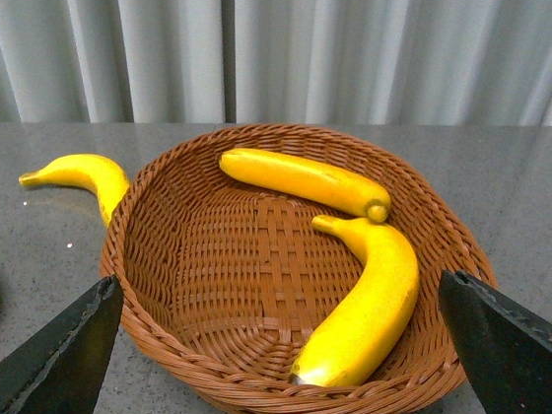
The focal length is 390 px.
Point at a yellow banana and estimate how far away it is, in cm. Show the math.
Location: (327, 184)
Opposite edges: (223, 154), (391, 204)
Size in pixels = √((391 − 223)² + (204 − 154)²) = 175 px
Physical size ≈ 17.3 cm
Depth = focal length × physical size ÷ size in pixels = 390 × 17.3 ÷ 175 = 38.6 cm
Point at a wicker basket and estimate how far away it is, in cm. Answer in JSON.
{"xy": [220, 261], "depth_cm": 32.5}
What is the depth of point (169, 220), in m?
0.350
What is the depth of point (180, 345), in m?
0.186
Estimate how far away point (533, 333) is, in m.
0.073
